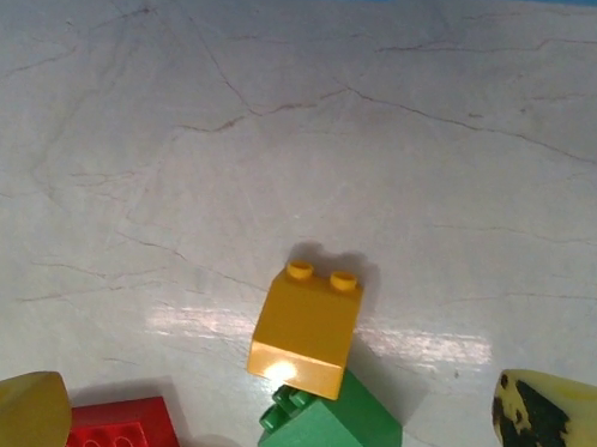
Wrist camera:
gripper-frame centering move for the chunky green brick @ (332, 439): 0.7 in to the right, then 2.4 in down.
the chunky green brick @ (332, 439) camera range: 6.1 in.
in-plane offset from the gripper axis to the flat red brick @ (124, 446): 2.5 in to the left, then 3.9 in down.
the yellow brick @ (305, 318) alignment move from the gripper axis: 0.4 in to the right, then 1.1 in down.
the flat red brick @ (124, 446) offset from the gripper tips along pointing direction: 2.5 in.
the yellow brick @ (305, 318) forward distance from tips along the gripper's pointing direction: 2.4 in.
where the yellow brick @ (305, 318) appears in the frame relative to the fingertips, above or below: Above.
